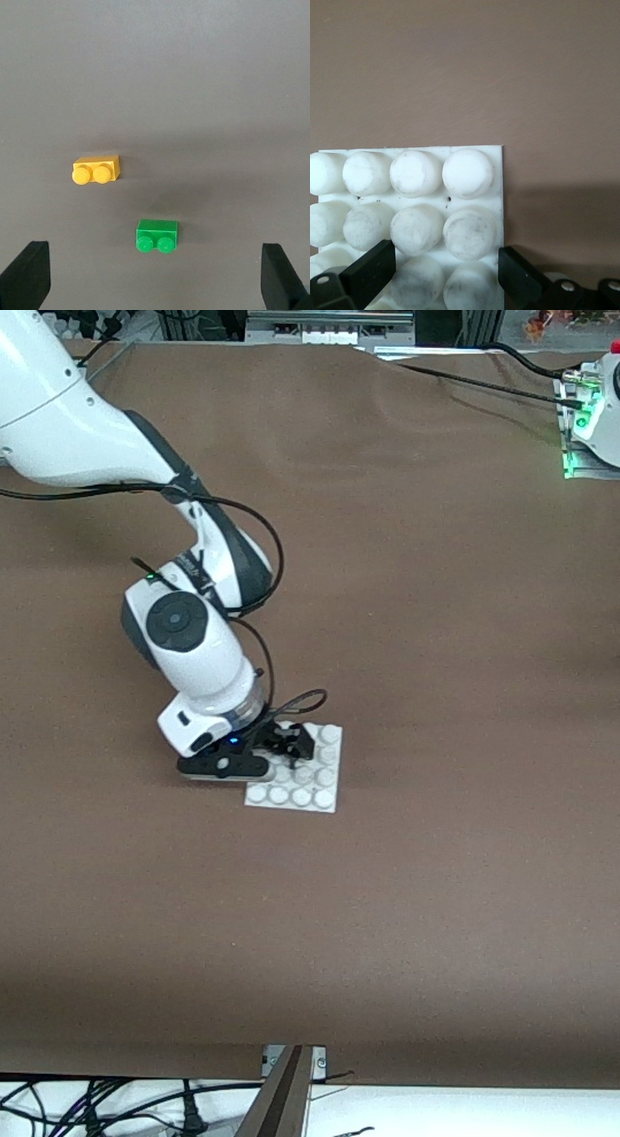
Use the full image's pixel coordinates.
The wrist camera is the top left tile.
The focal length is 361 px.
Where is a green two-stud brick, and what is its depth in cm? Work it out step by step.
Pixel: (157, 236)
Edge pixels: (135, 235), (177, 237)
Span in pixels = sqrt((177 - 135)^2 + (237 - 235)^2) = 42 px
Physical span ≈ 6.4 cm
Depth = focal length * physical span / span in pixels = 361 * 6.4 / 42 = 55.0 cm
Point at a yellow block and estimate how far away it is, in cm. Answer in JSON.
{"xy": [95, 169], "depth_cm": 52.7}
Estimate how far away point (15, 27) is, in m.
0.548
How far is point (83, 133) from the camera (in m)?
0.573
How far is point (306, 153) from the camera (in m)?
0.567
